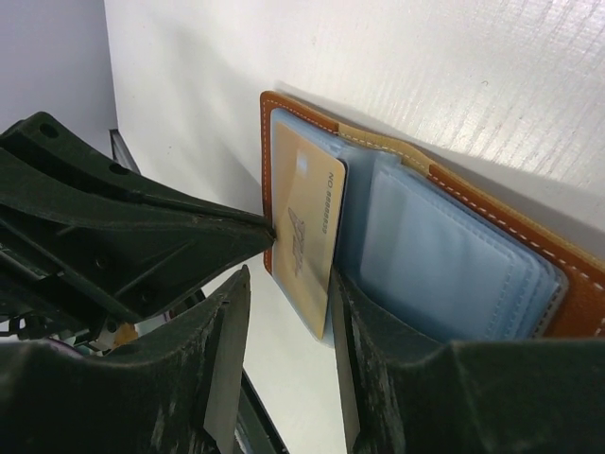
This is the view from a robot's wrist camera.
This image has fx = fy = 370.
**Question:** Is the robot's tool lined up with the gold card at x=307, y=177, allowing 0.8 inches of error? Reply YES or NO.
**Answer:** NO

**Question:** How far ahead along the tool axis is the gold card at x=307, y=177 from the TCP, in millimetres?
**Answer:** That'd be 26 millimetres.

